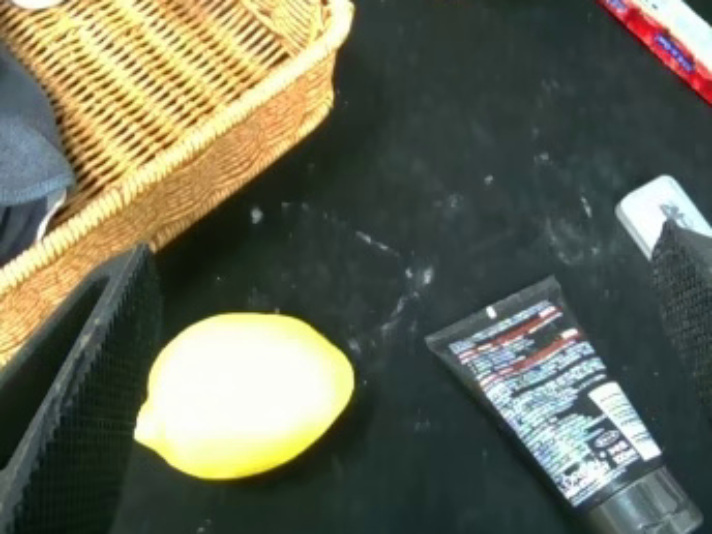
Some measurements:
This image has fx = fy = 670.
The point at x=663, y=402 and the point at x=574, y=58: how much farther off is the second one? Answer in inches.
about 2.7 inches
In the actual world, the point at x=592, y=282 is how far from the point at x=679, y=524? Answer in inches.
about 5.0 inches
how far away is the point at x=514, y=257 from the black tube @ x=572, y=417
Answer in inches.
about 3.6 inches
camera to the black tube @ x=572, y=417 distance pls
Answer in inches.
about 11.4 inches
